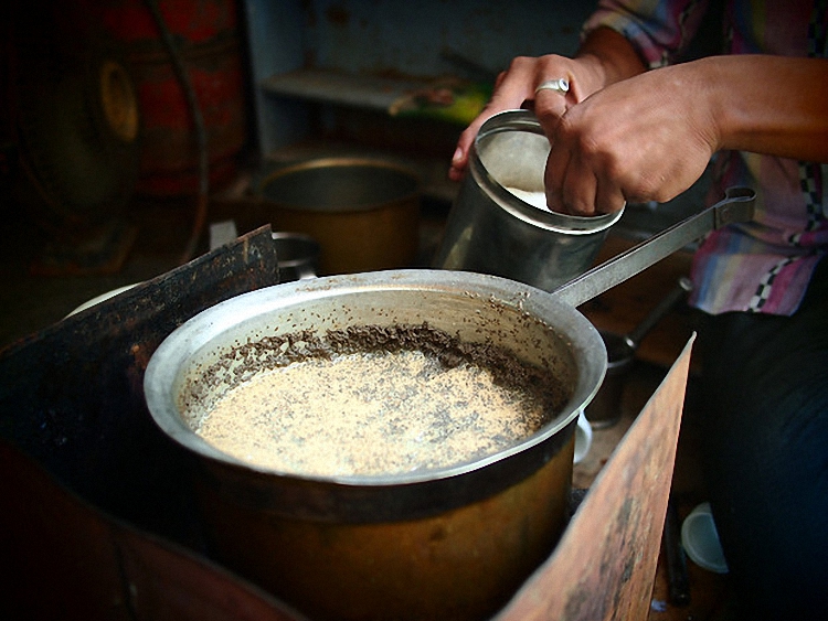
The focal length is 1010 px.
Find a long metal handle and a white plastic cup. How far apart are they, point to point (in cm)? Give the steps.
Long metal handle: at (657, 247), depth ≈ 65.5 cm
White plastic cup: at (703, 539), depth ≈ 80.0 cm
Difference in the image plane ≈ 23.4 cm
Depth difference = 80.0 - 65.5 = 14.5 cm
Straight-line distance = √(difference in the image plane² + depth difference²) = √(23.4² + 14.5²) = 27.5 cm
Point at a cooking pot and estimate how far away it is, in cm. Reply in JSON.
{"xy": [349, 211], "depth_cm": 105.5}
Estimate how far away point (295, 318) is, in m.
0.61
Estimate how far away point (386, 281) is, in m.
0.62
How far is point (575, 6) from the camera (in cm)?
123.5
